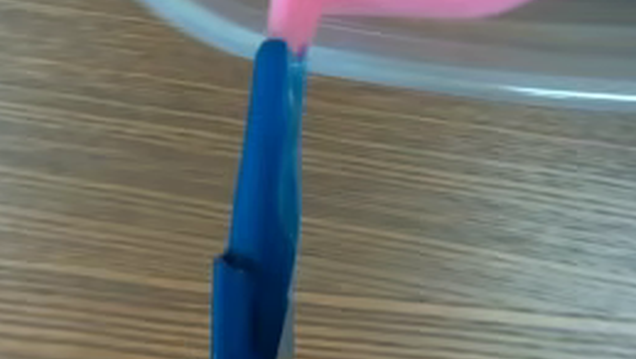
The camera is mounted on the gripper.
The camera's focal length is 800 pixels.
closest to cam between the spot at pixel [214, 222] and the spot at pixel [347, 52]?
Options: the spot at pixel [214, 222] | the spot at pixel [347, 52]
the spot at pixel [347, 52]

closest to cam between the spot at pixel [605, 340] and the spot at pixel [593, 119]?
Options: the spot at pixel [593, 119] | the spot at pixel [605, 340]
the spot at pixel [593, 119]

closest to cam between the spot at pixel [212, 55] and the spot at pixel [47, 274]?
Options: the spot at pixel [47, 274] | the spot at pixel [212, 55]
the spot at pixel [212, 55]

